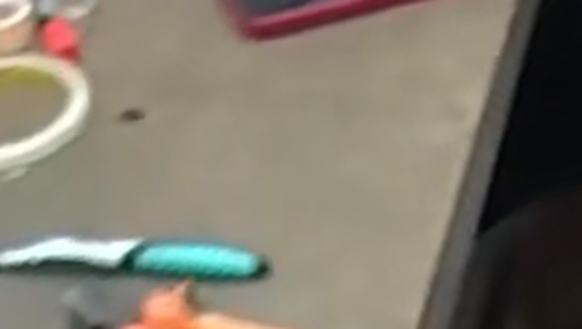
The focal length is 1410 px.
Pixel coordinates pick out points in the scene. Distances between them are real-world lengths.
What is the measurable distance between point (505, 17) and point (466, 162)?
13.7cm

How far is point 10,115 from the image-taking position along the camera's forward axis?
2.549 ft

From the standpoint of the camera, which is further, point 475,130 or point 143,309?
point 475,130

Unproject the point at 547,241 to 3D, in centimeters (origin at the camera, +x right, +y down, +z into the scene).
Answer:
(27.4, 8.2, 149.5)

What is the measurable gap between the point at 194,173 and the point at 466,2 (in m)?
0.21

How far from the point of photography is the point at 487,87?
0.77m

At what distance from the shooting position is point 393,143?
0.74 metres

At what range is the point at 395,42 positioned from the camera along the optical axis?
81.9cm

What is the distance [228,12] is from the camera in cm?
85.0

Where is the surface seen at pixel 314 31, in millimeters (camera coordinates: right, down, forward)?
(14, -80, 839)

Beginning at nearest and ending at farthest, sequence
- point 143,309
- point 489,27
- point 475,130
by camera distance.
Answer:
1. point 143,309
2. point 475,130
3. point 489,27

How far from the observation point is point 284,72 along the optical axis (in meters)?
0.81

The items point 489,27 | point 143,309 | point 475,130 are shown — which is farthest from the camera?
point 489,27

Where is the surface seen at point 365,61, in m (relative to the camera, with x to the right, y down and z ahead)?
(0.043, -0.060, 0.808)

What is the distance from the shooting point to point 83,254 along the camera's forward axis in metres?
0.68

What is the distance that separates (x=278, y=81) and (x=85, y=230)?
0.531 ft

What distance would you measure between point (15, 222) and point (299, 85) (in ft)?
0.60

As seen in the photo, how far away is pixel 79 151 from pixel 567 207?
2.775ft

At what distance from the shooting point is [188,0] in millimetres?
867

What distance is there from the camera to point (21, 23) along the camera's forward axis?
827 millimetres

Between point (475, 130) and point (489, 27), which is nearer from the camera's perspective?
point (475, 130)

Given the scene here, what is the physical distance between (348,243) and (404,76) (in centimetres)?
14.5
